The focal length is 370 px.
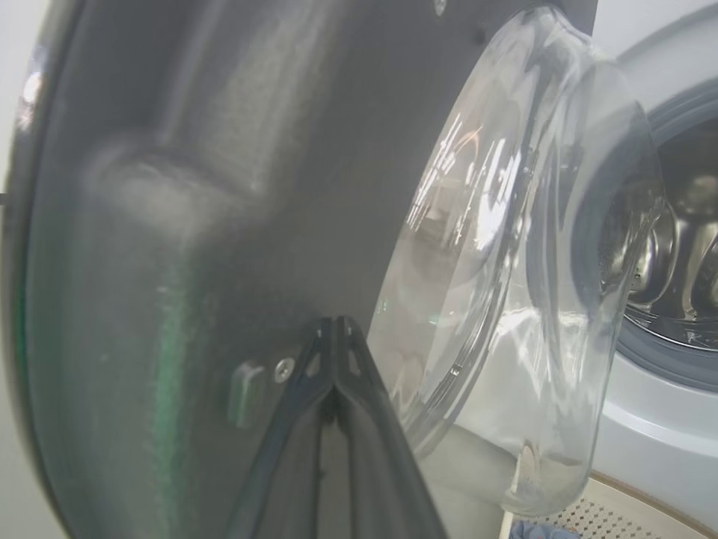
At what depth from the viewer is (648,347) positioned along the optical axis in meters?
0.453

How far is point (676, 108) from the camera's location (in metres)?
0.338

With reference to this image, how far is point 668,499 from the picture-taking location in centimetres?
46.4

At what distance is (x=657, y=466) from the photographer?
1.517ft

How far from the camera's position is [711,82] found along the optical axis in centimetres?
31.8

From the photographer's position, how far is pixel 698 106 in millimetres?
330

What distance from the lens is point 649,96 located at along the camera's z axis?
34.4cm

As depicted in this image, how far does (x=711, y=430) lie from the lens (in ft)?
1.376

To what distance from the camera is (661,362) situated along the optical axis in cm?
44.7
